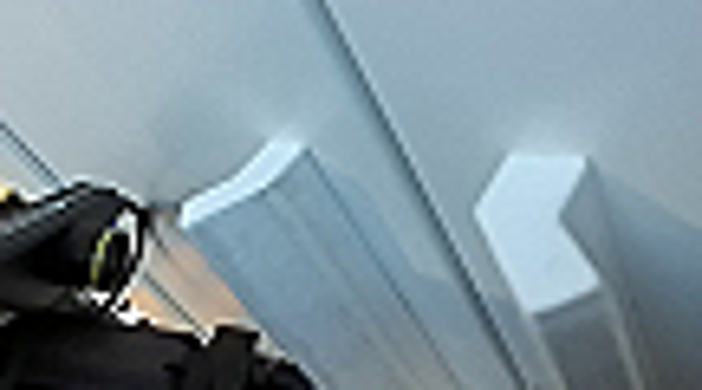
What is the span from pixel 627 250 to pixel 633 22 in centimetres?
4.3

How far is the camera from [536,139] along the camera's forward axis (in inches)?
3.60

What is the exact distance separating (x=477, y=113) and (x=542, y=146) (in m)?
0.012

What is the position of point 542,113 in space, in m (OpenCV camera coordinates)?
(0.030, -0.013, 0.087)

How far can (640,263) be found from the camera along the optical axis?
9.6 cm

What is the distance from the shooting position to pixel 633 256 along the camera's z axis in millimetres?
96

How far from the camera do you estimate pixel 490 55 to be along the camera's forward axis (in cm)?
8.6

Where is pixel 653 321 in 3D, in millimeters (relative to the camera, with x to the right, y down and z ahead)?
(57, 24, 104)

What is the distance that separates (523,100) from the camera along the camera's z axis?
8.8 cm

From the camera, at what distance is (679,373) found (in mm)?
109

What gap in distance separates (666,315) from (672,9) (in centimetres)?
6.0

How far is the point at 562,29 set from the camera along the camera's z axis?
76 millimetres

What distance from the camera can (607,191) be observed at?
0.090 metres

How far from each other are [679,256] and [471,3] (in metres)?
0.053

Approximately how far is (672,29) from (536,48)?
0.018 metres

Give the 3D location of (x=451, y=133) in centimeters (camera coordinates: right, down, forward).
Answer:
(1.9, -1.1, 10.3)

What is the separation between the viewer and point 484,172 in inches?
4.13

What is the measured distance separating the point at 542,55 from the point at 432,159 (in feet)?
0.118
